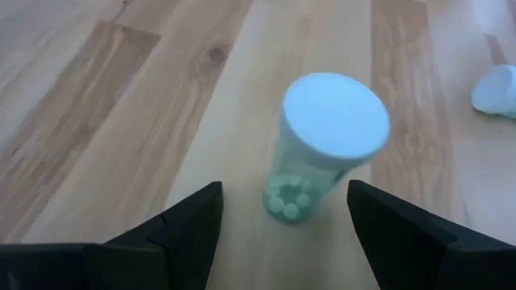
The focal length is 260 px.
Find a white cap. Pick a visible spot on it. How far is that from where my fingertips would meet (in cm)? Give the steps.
Where the fingertips would meet: pixel (284, 193), depth ~ 11.0 cm
White cap: pixel (335, 124), depth ~ 6.0 cm
Forward = object depth - fingertip depth = 6.0 - 11.0 = -5.0 cm
Right of the fingertips ~ 0.7 cm
Down from the fingertips ~ -2.4 cm
Straight-line distance = sqrt(forward**2 + right**2 + down**2) = sqrt((-5.0)**2 + 0.7**2 + (-2.4)**2) = 5.6 cm
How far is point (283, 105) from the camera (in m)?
0.062
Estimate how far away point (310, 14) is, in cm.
18.9
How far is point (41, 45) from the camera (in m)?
0.144
